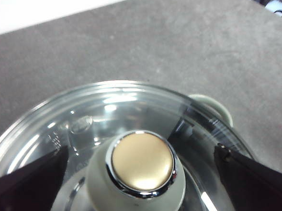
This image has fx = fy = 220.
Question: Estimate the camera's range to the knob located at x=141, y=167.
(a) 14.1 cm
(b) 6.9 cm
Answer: (a) 14.1 cm

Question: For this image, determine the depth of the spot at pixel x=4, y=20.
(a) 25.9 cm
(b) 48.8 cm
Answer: (b) 48.8 cm

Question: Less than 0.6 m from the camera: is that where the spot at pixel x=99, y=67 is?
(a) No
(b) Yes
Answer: (b) Yes

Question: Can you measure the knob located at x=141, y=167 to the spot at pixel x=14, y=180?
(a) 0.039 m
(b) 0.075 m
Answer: (b) 0.075 m

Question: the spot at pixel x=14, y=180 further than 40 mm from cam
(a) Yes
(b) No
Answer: (a) Yes

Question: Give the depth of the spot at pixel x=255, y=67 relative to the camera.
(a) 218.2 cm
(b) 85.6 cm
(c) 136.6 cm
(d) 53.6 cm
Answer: (d) 53.6 cm

